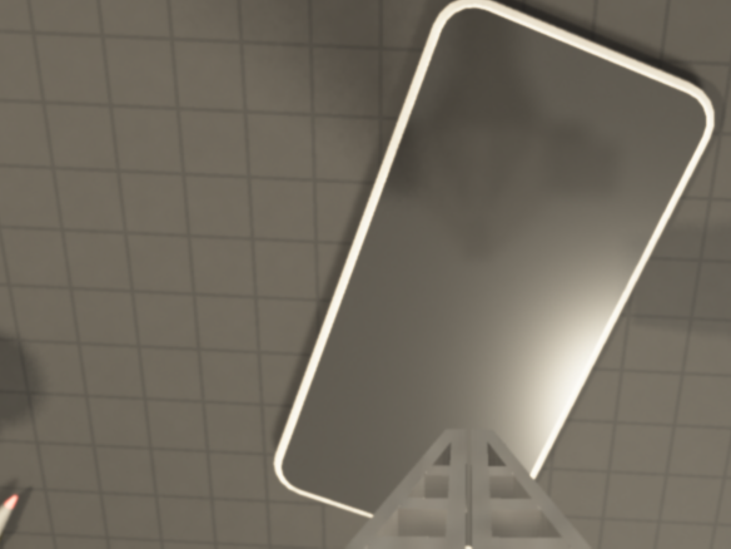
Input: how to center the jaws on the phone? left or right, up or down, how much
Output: 5 millimetres right and 24 millimetres up to line up with the phone.
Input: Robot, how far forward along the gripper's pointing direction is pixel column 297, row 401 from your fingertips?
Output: About 66 millimetres.
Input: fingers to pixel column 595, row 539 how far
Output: I estimate 113 millimetres.
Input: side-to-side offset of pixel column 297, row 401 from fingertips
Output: Just about 49 millimetres left.
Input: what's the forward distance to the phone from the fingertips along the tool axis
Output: About 61 millimetres along the axis.
